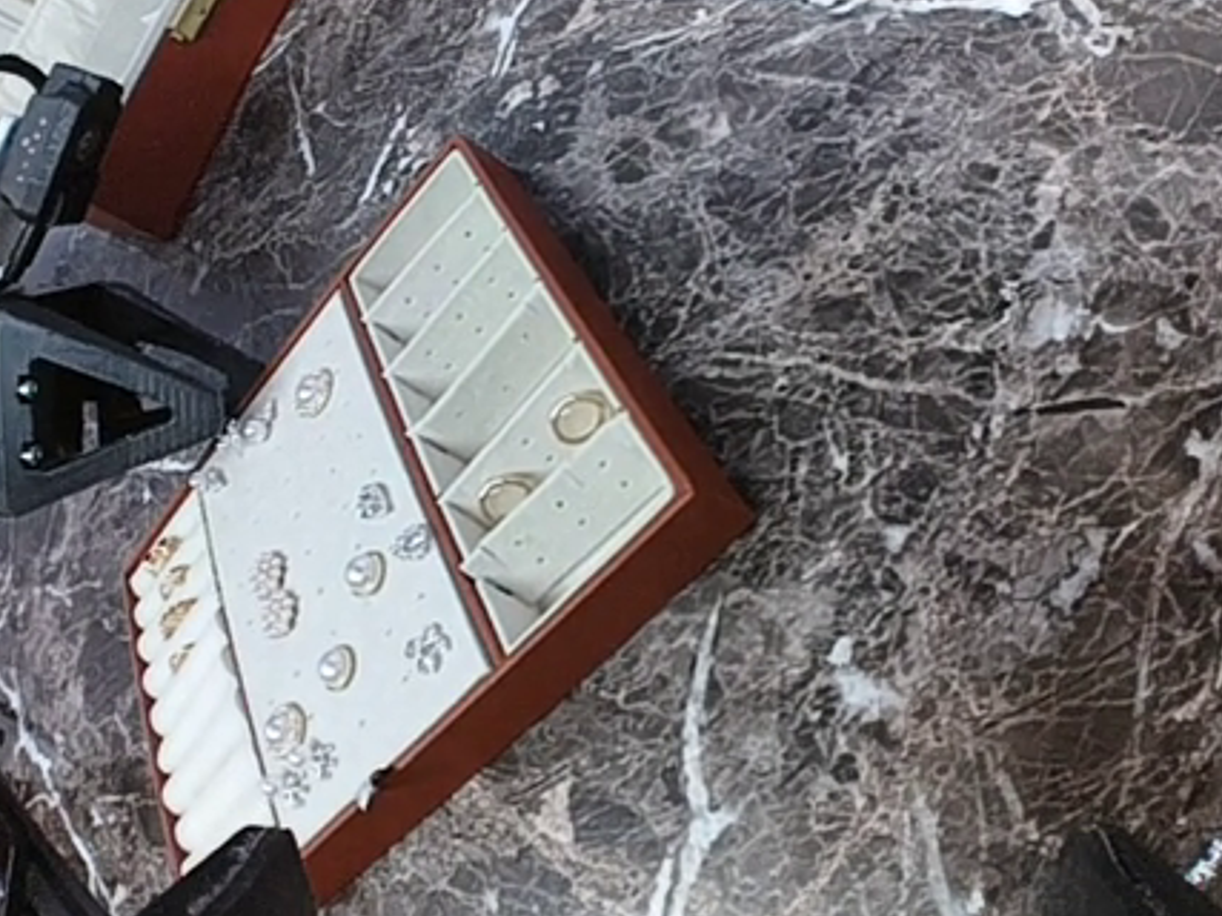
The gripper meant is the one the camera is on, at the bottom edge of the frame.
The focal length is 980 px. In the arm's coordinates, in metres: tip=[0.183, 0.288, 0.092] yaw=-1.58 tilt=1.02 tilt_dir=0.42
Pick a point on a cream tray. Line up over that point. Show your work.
Cream tray: at (456, 499)
Going straight down, the gripper lands at: (947, 853)
Gap right in the picture ≈ -0.107 m
Gap up in the picture ≈ 0.083 m
Picture right, in the arm's axes = (cos(yaw), sin(yaw)) = (cos(-1.58), sin(-1.58)) = (-0.009, -1.000)
Picture up, in the arm's axes = (-sin(yaw), cos(yaw)) = (1.000, -0.009)
Move = gap right × picture right + gap up × picture up = -0.107 × (-0.009, -1.000) + 0.083 × (1.000, -0.009) = (0.084, 0.106) m
New position = tip + move = (0.183, 0.288) + (0.084, 0.106) = (0.267, 0.394) m
Length of the move = √(0.084² + 0.106²) = 0.135 m
Already lined up (within 0.02 m)? 0.135 ≥ 0.02, so no
